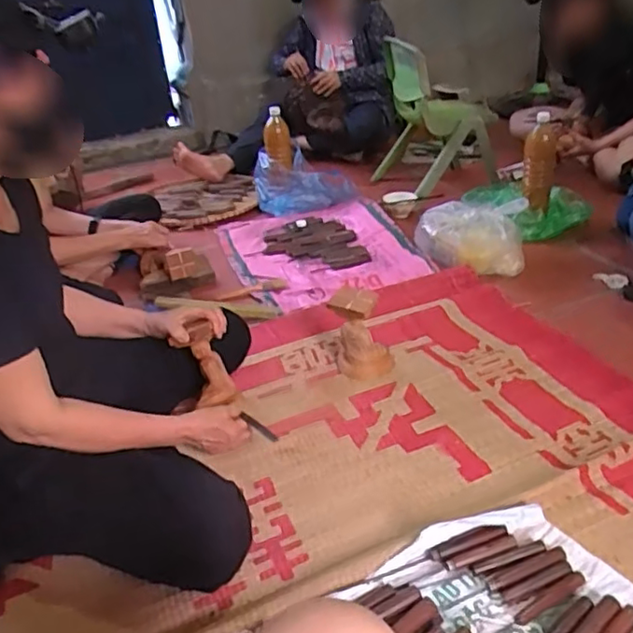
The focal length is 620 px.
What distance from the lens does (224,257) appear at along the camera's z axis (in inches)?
70.76

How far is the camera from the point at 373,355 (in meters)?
1.225

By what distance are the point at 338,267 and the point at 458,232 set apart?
0.326 metres

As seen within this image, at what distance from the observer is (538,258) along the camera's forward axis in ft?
5.359

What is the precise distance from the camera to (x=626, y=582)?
796 mm

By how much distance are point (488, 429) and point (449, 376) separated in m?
0.165

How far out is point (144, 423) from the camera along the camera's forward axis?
3.090 feet

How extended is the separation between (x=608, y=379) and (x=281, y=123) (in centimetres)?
133.6

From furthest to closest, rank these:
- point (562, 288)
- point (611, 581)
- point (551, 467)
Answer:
point (562, 288), point (551, 467), point (611, 581)

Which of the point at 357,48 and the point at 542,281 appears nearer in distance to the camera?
the point at 542,281

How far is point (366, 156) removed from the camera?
98.95 inches

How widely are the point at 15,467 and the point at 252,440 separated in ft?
1.258

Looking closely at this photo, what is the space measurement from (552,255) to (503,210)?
0.178 m

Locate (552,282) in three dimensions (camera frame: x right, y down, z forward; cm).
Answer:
(58.0, -8.4, 152.9)

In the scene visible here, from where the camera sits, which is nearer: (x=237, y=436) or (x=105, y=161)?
(x=237, y=436)

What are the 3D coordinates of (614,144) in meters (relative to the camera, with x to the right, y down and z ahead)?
(1.022, -0.590, 2.128)

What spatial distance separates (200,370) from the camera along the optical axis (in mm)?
1126

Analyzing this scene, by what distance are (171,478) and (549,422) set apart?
0.650m

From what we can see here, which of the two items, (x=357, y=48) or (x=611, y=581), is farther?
(x=357, y=48)

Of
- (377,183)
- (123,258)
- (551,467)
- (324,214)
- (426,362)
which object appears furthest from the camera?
(377,183)

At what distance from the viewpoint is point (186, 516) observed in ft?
2.780

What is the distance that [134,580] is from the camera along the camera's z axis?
0.843 metres

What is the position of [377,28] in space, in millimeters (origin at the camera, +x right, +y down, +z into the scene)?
(248, -1167, 2515)
